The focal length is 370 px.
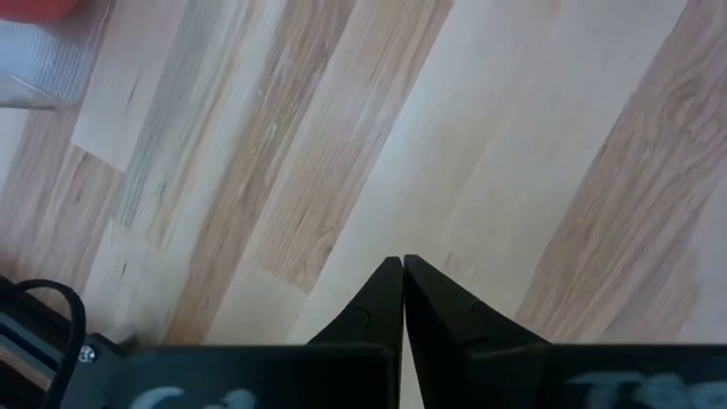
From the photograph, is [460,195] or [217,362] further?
[460,195]

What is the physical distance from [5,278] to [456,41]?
1.034ft

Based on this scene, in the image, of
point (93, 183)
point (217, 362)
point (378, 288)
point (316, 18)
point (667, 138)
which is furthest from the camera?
point (93, 183)

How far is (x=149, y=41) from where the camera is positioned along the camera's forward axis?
0.205 metres

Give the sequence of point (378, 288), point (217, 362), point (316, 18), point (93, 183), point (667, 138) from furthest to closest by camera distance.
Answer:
point (93, 183)
point (316, 18)
point (667, 138)
point (378, 288)
point (217, 362)

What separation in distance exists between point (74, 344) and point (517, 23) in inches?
10.49

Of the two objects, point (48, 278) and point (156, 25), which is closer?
point (156, 25)

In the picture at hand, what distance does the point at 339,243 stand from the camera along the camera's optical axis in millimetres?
190

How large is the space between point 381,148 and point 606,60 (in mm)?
105

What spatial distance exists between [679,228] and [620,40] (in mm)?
85

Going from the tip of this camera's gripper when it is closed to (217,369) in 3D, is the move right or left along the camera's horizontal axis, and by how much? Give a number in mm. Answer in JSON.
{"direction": "left", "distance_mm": 25}

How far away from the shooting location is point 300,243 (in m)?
0.195

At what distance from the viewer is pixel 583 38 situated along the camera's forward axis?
158mm

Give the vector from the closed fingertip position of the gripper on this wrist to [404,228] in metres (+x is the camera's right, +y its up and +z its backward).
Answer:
(0.009, 0.009, -0.072)

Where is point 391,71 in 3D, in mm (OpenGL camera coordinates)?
(12, 66, -177)

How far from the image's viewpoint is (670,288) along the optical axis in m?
0.159

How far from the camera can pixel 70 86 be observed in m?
0.219

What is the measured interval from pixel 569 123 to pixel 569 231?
0.048 metres

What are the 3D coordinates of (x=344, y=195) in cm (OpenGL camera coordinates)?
(-1.1, 0.7, -18.7)

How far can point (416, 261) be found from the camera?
0.328ft

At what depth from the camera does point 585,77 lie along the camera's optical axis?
0.523 ft

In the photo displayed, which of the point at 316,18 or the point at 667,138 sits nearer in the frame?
the point at 667,138

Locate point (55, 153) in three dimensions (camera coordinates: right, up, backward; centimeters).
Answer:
(-19.3, 3.4, -22.5)

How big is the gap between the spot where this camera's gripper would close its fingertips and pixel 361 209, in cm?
8.0

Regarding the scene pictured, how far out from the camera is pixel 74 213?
0.741 ft

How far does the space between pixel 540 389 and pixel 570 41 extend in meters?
0.169

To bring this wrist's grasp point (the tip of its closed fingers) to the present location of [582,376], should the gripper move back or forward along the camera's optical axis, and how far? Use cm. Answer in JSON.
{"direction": "back", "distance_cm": 7.4}
